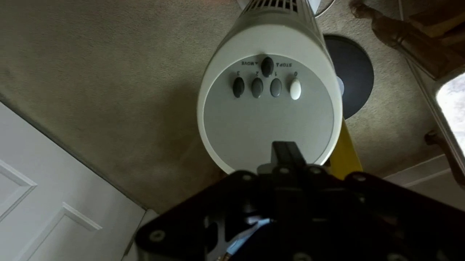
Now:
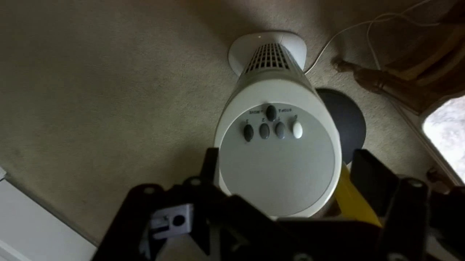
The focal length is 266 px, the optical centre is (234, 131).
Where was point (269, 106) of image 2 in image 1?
[265, 58]
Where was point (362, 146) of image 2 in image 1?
[365, 102]
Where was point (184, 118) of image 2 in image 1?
[182, 53]
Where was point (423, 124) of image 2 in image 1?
[437, 91]
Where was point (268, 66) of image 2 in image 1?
[272, 6]
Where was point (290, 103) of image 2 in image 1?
[291, 56]
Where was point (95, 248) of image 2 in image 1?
[93, 173]
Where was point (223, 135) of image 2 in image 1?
[209, 86]
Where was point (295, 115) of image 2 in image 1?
[294, 72]
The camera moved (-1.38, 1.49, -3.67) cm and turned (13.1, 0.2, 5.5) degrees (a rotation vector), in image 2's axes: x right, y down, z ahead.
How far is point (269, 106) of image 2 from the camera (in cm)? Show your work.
Same point in image 1: (265, 58)
Lens distortion: small
Corrected for the turn = (265, 58) rotated by (-13.1, -0.2, -5.5) degrees = (259, 118)
Parallax in y = 118 - 106 = 12 px
Pixels from centre = 118 - 131 = -13 px
Depth = (focal length * move down - pixels from centre * move ahead) / parallax = (266 * 1.49 - (-13) * (-3.67)) / 12 = (396.34 - 47.71) / 12 = 348.63 / 12 = 29.1 cm
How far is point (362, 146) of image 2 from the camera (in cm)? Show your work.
Same point in image 1: (365, 102)
Lens distortion: small
Corrected for the turn = (365, 102) rotated by (-13.1, -0.2, -5.5) degrees = (363, 151)
Parallax in y = 151 - 146 = 5 px, too small to triangulate
Depth: about 105.9 cm
